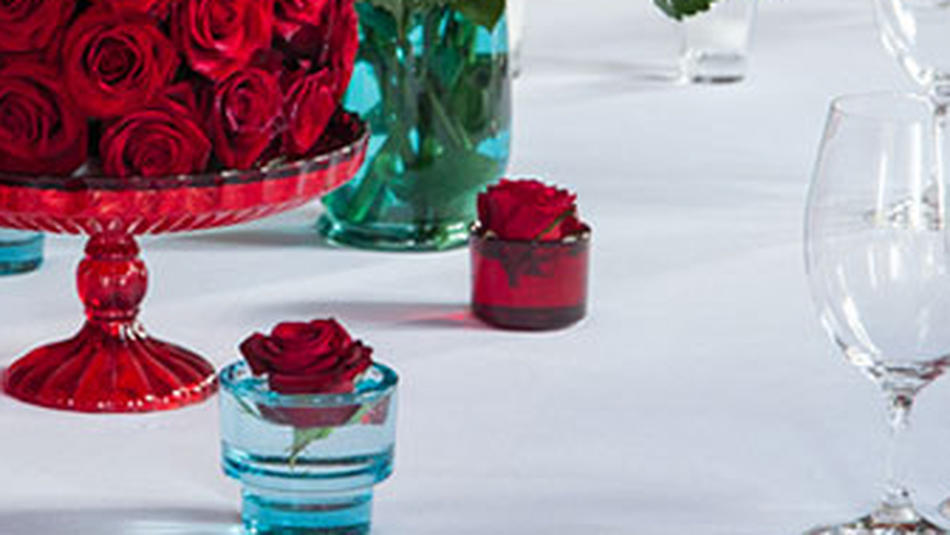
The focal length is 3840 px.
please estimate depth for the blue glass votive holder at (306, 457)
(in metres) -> The distance from the camera to the blue glass votive holder at (306, 457) comes out to 1.73 m.
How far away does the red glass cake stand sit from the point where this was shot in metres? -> Measured from the camera, the red glass cake stand is 1.93 m away.
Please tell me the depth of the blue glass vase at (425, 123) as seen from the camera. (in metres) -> The z-distance from the camera to the blue glass vase at (425, 123) is 2.17 m.
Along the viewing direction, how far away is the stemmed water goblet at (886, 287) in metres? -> The stemmed water goblet at (886, 287) lies at roughly 1.70 m from the camera.
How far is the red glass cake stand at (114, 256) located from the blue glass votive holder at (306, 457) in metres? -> The vector from the red glass cake stand at (114, 256) to the blue glass votive holder at (306, 457) has a length of 0.23 m.
